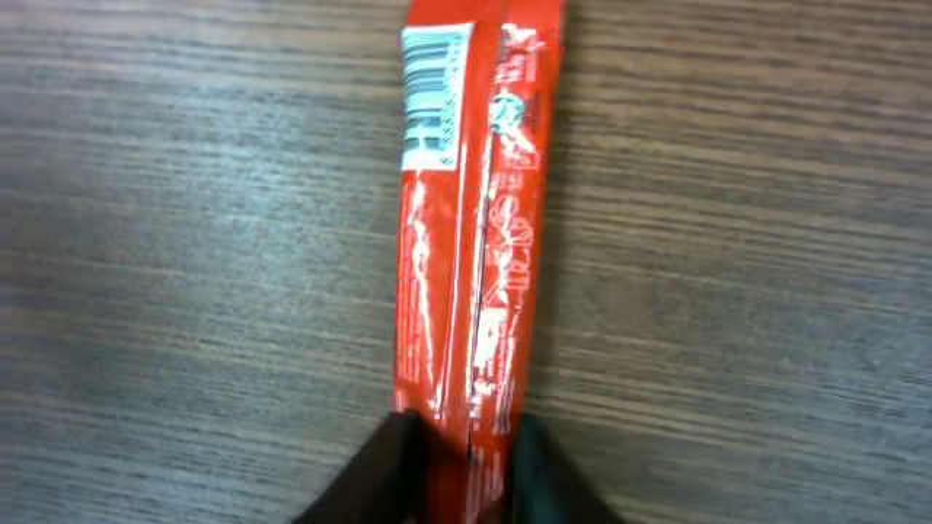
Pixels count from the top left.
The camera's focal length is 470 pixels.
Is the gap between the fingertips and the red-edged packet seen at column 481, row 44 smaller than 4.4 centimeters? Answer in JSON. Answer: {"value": false}
